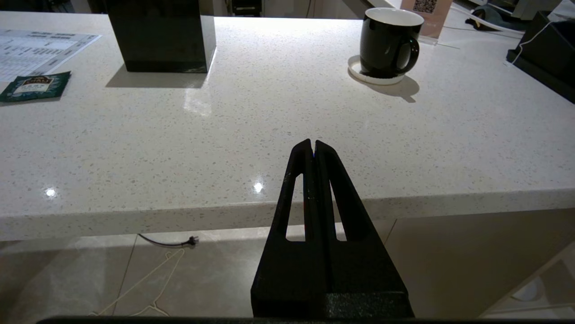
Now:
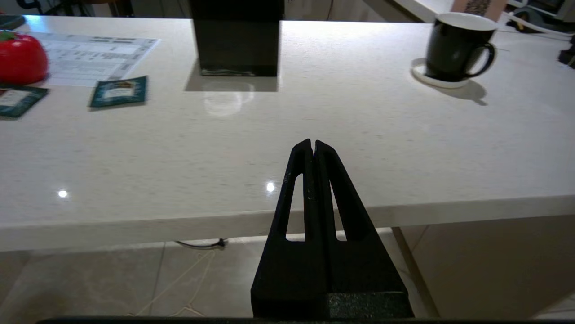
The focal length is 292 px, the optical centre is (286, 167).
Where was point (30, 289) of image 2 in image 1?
out of view
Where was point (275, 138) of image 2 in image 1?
[179, 134]
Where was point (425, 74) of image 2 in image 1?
[360, 71]
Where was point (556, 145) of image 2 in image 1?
[472, 143]
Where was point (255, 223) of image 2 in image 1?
[132, 220]
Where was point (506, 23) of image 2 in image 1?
[465, 21]
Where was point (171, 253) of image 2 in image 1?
[141, 251]
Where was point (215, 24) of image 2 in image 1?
[132, 19]
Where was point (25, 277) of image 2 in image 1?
out of view
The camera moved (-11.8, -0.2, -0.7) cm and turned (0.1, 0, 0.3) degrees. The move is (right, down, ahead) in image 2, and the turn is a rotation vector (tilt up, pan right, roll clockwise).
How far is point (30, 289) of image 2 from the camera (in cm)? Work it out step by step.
In image 1: out of view, so can't triangulate
Depth: about 104.7 cm
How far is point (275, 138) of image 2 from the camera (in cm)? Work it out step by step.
In image 1: (179, 134)
Lens distortion: small
Corrected for the turn = (179, 134) rotated by (-0.1, 0, -0.3) degrees = (179, 135)
Parallax in x = 179 - 275 = -96 px
Pixels from centre = 179 - 286 = -107 px
Depth = (focal length * move right - pixels from centre * move ahead) / parallax = (292 * (-11.8) - (-107) * (-0.7)) / (-96) = (-3445.6 - 74.9) / (-96) = -3520.5 / (-96) = 36.7 cm
